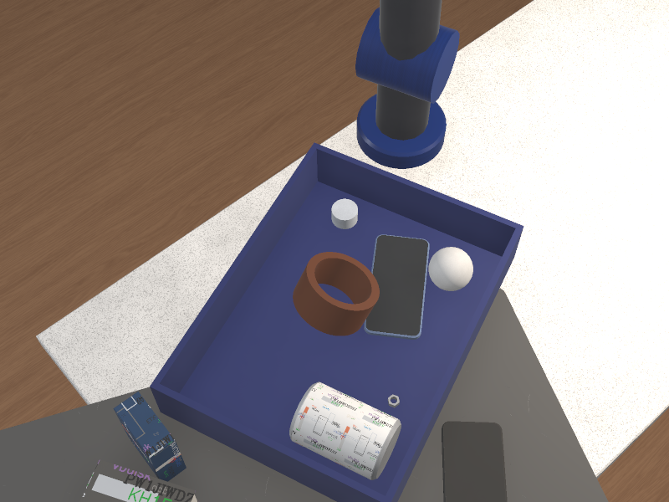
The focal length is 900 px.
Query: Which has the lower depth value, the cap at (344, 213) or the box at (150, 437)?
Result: box
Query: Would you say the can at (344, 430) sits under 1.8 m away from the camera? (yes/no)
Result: yes
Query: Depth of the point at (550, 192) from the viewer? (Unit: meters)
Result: 1.26
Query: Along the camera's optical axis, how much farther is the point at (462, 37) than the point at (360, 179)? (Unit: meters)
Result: 1.54
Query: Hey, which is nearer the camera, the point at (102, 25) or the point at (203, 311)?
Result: point at (203, 311)
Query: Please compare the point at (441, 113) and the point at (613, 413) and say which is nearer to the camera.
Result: point at (613, 413)
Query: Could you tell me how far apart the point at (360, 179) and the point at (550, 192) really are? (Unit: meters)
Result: 0.27
